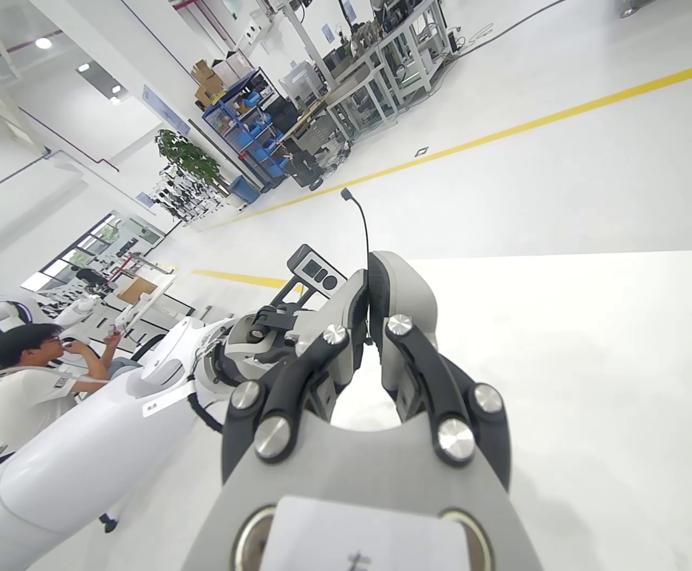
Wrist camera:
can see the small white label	yes
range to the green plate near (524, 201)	green plate not found
